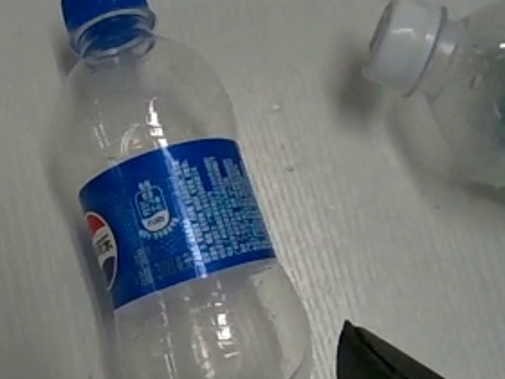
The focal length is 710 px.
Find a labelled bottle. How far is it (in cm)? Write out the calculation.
Location: (213, 332)
Opposite edges: (83, 223), (245, 173)
Apparent span = sqrt((245 - 83)**2 + (223 - 173)**2) = 170 px
Real span ~ 5.5 cm
Depth = focal length * real span / apparent span = 710 * 5.5 / 170 = 23.0 cm
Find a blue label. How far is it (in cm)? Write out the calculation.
Location: (172, 215)
Opposite edges: (91, 243), (253, 191)
Apparent span = sqrt((253 - 91)**2 + (243 - 191)**2) = 170 px
Real span ~ 5.4 cm
Depth = focal length * real span / apparent span = 710 * 5.4 / 170 = 22.6 cm
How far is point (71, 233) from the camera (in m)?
0.271
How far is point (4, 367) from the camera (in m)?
0.263
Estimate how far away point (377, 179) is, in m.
0.276
